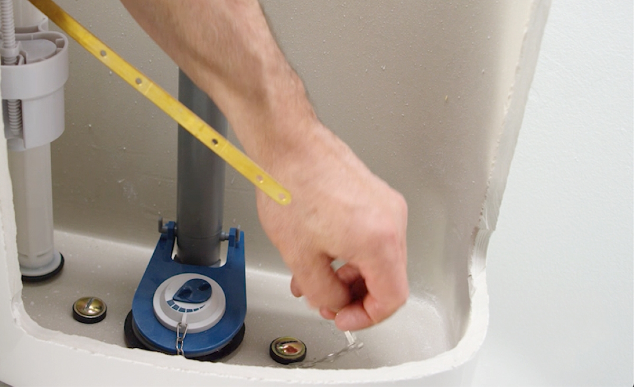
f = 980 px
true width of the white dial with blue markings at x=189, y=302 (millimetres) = 49
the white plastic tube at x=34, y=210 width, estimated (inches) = 1.0
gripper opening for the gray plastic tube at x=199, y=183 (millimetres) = 32
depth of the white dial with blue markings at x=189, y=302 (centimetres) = 66.4
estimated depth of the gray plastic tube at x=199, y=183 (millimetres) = 676
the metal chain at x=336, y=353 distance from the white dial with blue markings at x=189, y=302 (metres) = 0.122
